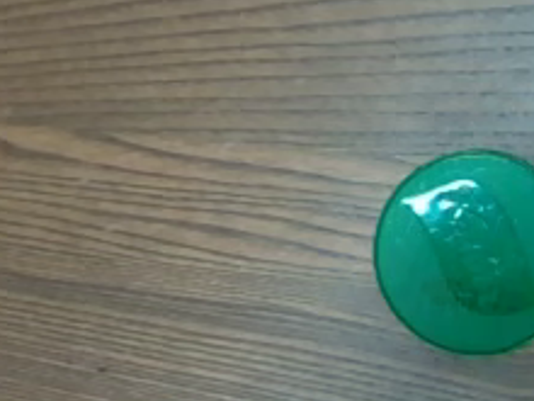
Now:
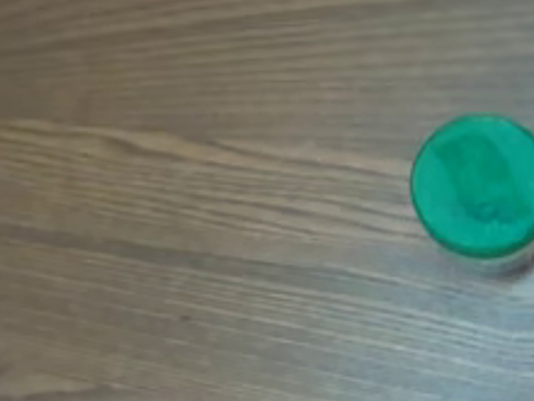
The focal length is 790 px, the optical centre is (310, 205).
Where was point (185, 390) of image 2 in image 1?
out of view
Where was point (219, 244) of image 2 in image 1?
[134, 275]
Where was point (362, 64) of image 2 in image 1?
[301, 22]
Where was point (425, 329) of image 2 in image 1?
[406, 384]
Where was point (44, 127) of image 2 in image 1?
out of view
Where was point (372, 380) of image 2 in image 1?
out of view
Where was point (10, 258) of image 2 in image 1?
out of view
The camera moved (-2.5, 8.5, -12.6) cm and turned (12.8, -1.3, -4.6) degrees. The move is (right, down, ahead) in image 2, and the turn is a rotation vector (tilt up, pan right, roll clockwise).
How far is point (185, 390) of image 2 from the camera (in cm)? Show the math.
Match in image 1: out of view, so can't triangulate
Depth ≈ 47.3 cm
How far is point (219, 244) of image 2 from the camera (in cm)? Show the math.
Match in image 1: (134, 275)
Lens distortion: small
With the camera's turn undone = (134, 275) rotated by (-12.8, 1.3, 4.6) degrees = (133, 444)
Parallax in y = 444 - 244 = 200 px
Pixels from centre = 444 - 205 = 239 px
Depth = (focal length * move down - pixels from centre * move ahead) / parallax = (790 * 8.5 - 239 * (-12.6)) / 200 = (6715 - (-3011.4)) / 200 = 9726.4 / 200 = 48.6 cm
